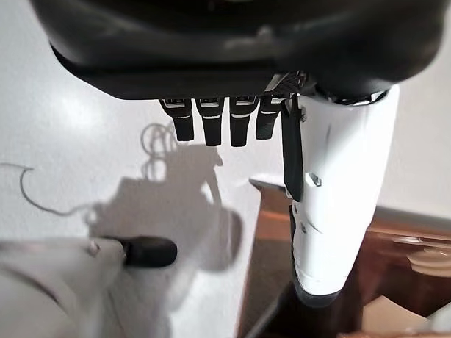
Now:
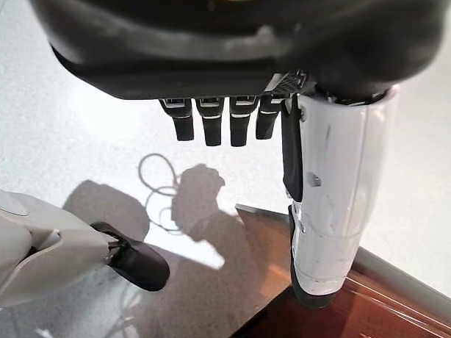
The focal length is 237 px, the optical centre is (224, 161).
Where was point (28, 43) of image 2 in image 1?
[11, 96]
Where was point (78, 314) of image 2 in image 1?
[157, 305]
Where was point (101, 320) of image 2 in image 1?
[177, 303]
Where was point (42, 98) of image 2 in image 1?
[49, 144]
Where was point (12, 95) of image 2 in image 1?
[22, 151]
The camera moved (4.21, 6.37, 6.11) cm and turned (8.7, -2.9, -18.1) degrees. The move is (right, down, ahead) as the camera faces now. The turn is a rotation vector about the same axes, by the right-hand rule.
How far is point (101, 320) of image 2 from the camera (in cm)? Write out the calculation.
Match in image 1: (177, 303)
Lens distortion: small
With the camera's turn undone = (177, 303) rotated by (-8.7, 2.9, 18.1) degrees = (134, 331)
Disparity in x = 134 - 101 = 33 px
Pixels from centre = 134 - 224 = -90 px
Depth = (focal length · move right - pixels from centre · move ahead) / disparity = (237 · 4.21 - (-90) · 6.11) / 33 = (997.77 - (-549.9)) / 33 = 1547.67 / 33 = 46.9 cm
